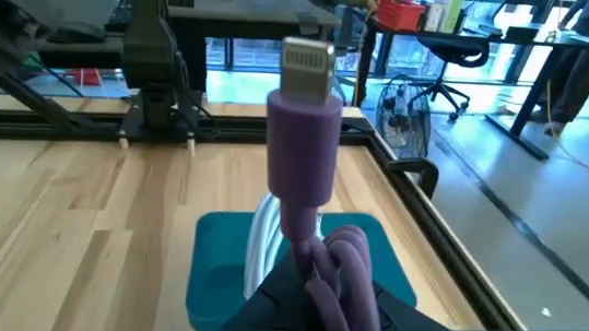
Query: Set the gripper width for the silver plug at pixel (301, 48): how wide is it? A rough figure will do.
Result: approx. 0.01 m
Query: When you look at this picture and think about how far things are from the camera, which would you say is nearer, the teal bin at pixel (215, 299) or the silver plug at pixel (301, 48)?
Result: the silver plug
